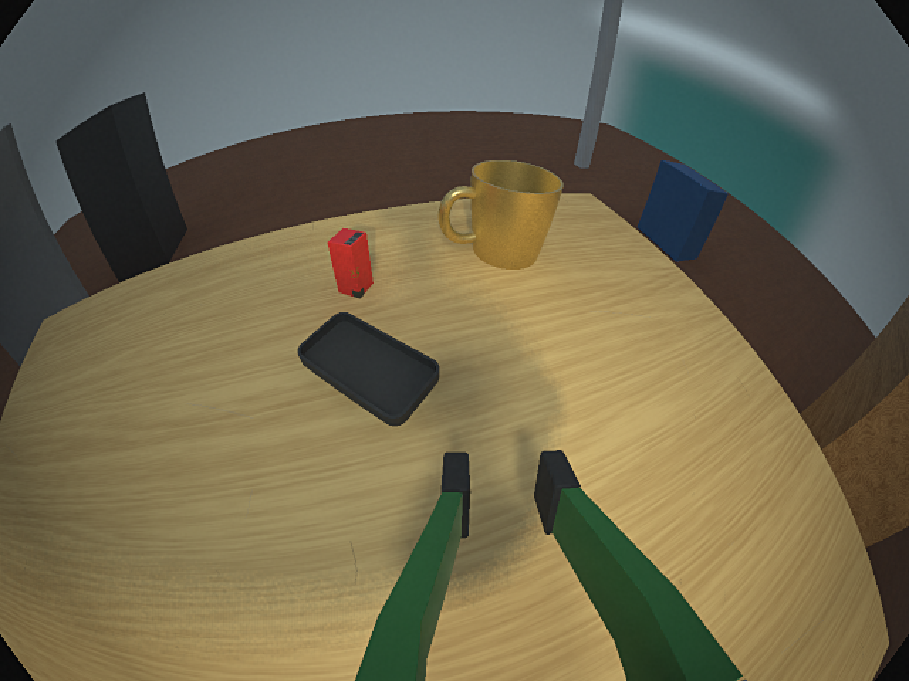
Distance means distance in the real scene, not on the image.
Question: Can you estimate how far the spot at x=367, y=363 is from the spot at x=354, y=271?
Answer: Roughly 7.4cm

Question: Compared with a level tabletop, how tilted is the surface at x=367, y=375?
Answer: Roughly 0°

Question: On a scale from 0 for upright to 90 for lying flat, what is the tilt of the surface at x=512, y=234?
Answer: Roughly 6°

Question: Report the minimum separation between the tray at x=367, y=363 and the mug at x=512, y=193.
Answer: Roughly 10.8cm

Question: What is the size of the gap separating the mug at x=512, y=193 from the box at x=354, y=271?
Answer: Roughly 6.6cm

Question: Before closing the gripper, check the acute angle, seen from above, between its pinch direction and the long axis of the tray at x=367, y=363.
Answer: Roughly 31°

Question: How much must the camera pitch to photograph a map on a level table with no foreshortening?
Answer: Roughly 41°

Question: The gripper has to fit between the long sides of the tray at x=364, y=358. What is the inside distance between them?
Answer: Roughly 4.7cm

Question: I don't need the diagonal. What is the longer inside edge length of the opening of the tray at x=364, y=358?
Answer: Roughly 8.9cm

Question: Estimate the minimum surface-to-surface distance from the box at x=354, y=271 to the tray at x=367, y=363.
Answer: Roughly 2.6cm

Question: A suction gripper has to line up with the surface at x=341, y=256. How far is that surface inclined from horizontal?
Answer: Roughly 90°

